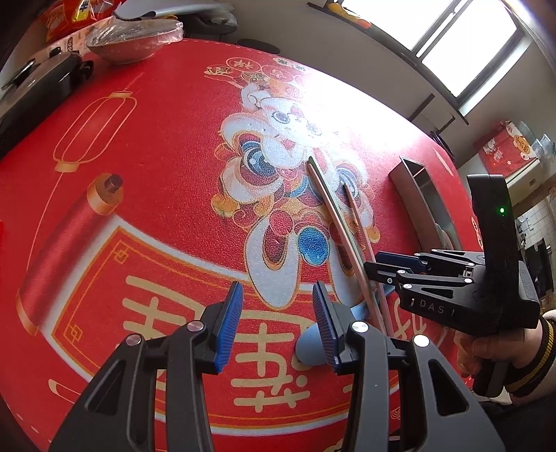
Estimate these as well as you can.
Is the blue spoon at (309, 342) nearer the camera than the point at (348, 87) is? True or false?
true

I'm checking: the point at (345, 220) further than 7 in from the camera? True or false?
true

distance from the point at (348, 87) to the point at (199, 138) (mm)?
roughly 478 mm

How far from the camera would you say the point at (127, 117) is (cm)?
Roughly 18.8 cm from the viewpoint.

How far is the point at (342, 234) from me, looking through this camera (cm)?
Roughly 21.3 cm.

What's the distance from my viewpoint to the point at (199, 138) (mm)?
Depth: 210 mm.

